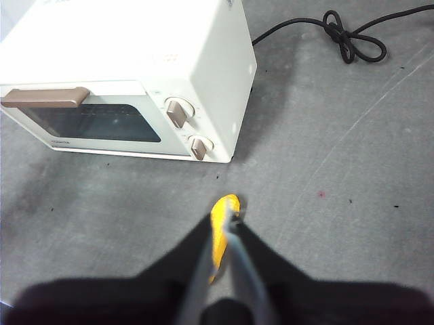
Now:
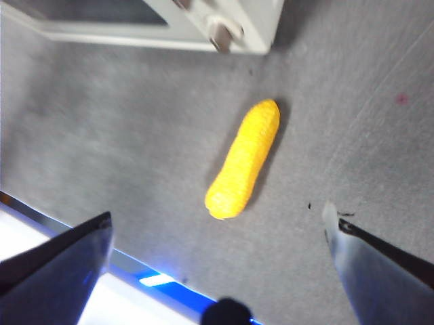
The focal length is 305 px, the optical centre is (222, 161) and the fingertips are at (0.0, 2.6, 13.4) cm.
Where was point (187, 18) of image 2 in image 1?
[176, 136]
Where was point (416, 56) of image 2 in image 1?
[326, 167]
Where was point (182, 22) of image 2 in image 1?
[172, 139]
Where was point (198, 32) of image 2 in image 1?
[182, 146]
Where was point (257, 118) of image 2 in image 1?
[222, 208]
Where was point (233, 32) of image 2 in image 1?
[207, 146]
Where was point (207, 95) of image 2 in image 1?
[184, 193]
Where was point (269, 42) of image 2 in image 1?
[231, 155]
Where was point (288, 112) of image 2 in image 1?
[246, 204]
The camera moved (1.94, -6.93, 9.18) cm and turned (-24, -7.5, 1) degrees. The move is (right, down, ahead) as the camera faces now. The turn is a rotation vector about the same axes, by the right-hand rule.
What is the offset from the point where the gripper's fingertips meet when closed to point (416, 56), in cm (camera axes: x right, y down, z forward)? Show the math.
Match in image 1: (326, 167)
Lens distortion: small
Without the rotation = (326, 167) rotated by (24, 7.5, -1) degrees = (384, 26)
Disparity in x = 384 − 416 = -32 px
Pixels from centre = 384 − 222 = 162 px
Depth = (focal length × move right − pixels from centre × move ahead) / disparity = (305 × 1.94 − 162 × 9.18) / (-32) = (591.7 − 1487.16) / (-32) = -895.46 / (-32) = 28.0 cm
Right of the camera ≈ 17.6 cm
Down from the camera ≈ -9.6 cm
Offset = (right, down, depth) − fingertips = (17.6, -9.6, 28.0) − (0.0, 2.6, 13.4) = (17.6, -12.2, 14.6) cm
Between the fingers? no
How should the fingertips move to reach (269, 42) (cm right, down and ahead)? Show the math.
Match in image 1: (231, 155)
Lens distortion: small
Without the rotation = (231, 155) rotated by (24, 7.5, -1) degrees = (274, 16)
Disparity in y = 16 − 42 = -26 px
Pixels from centre = 16 − 161 = -145 px
Depth = (focal length × move down − pixels from centre × move ahead) / disparity = (305 × (-6.93) − (-145) × 9.18) / (-26) = (-2113.65 − (-1331.1)) / (-26) = -782.55 / (-26) = 30.1 cm
Right of the camera = (x − centre x) × depth / focal length = (269 − 222) × 30.1 / 305 = 4.6 cm
Down from the camera = (y − centre y) × depth / focal length = (42 − 161) × 30.1 / 305 = -11.7 cm
Offset = (right, down, depth) − fingertips = (4.6, -11.7, 30.1) − (0.0, 2.6, 13.4) = (4.6, -14.3, 16.7) cm
Between the fingers? no
